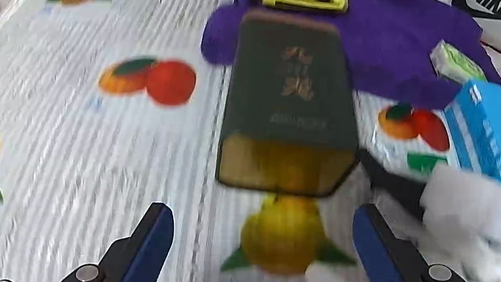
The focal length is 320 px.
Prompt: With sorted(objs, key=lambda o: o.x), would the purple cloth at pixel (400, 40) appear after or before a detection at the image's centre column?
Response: After.

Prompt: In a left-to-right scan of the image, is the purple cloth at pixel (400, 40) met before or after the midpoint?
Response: After.

